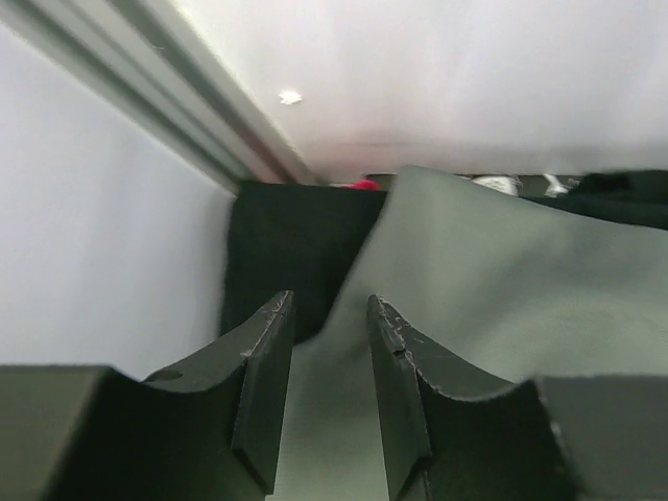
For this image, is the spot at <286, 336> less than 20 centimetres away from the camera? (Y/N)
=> Y
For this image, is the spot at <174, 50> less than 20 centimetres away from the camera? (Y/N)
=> Y
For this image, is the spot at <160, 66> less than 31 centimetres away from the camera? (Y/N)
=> Y
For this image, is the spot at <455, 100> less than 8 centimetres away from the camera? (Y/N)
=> N
